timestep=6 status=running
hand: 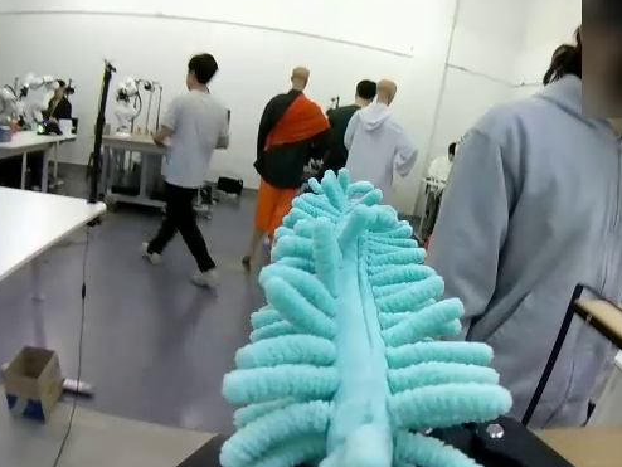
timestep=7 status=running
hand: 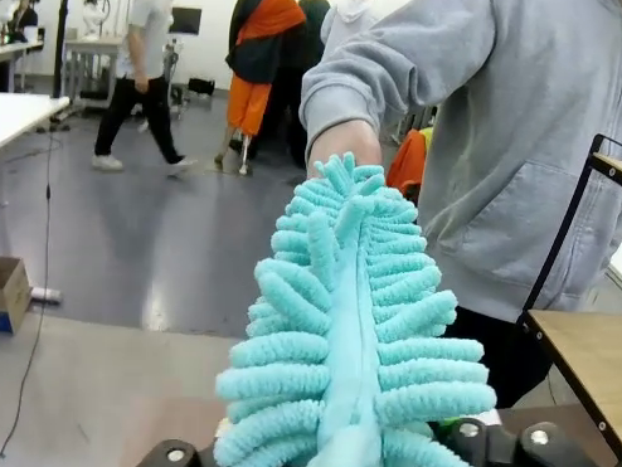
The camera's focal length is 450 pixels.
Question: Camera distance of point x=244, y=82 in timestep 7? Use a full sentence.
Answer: The estimated depth of point x=244, y=82 in timestep 7 from the camera is 3.60 m.

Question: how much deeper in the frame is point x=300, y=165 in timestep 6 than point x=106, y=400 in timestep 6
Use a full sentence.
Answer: The distance from the camera to point x=300, y=165 in timestep 6 exceeds that to point x=106, y=400 in timestep 6 by 1.77 m.

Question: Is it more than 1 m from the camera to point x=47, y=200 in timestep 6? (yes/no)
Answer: yes

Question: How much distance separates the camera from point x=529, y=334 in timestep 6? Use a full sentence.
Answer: Along the camera's viewing axis, point x=529, y=334 in timestep 6 is 0.65 m out.

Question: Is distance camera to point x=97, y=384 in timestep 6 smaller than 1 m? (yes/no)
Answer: no

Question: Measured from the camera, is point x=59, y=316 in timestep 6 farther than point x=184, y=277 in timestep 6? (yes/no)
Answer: no

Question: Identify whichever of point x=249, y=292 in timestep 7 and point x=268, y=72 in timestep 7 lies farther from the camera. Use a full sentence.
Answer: In terms of distance to the camera, between point x=249, y=292 in timestep 7 and point x=268, y=72 in timestep 7 the larger belongs to point x=268, y=72 in timestep 7.

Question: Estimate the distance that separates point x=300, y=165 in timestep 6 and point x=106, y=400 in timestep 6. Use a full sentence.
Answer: The vector from point x=300, y=165 in timestep 6 to point x=106, y=400 in timestep 6 has a length of 2.42 m.

